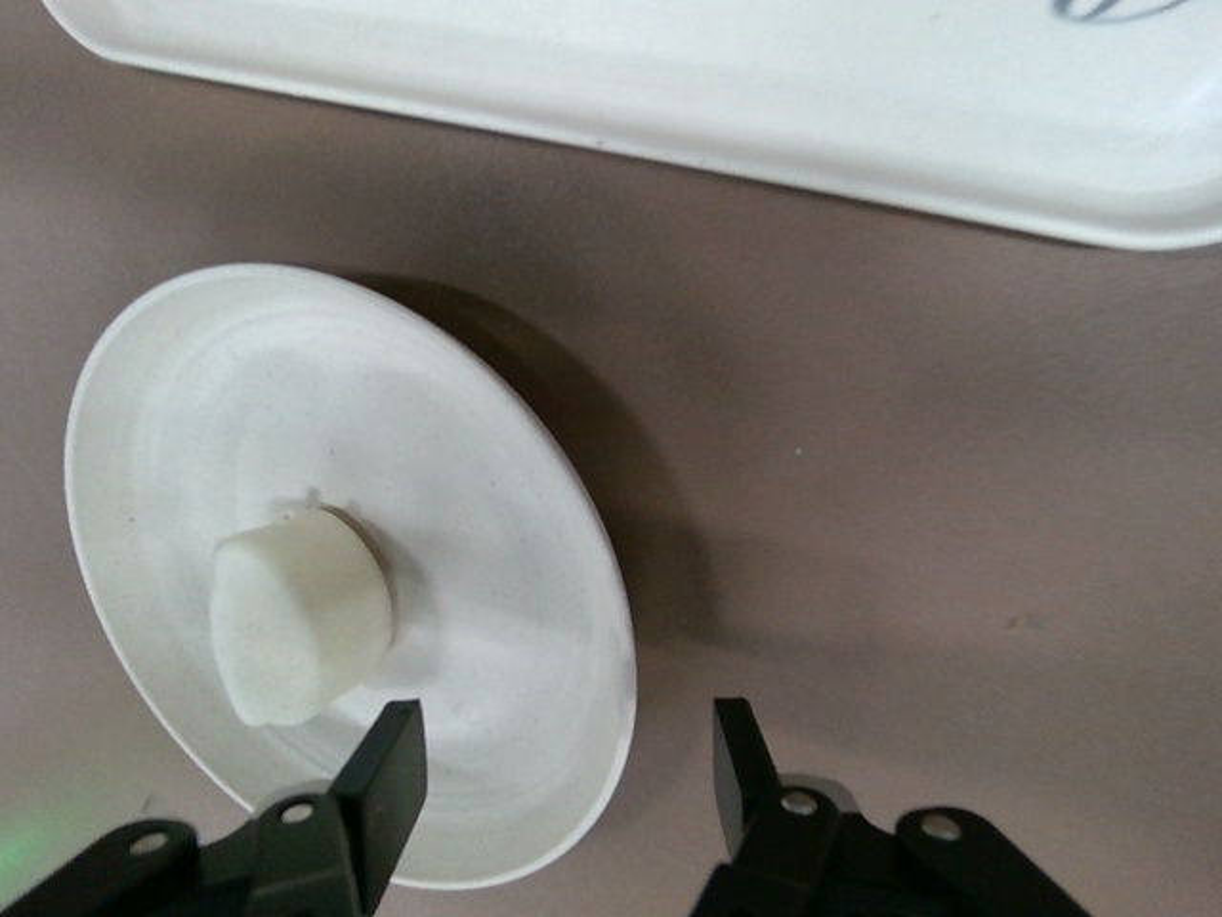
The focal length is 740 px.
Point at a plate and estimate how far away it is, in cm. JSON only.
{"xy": [252, 392], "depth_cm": 22.7}
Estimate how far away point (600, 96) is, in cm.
16.6
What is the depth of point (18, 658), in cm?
33.8
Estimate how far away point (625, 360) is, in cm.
18.7
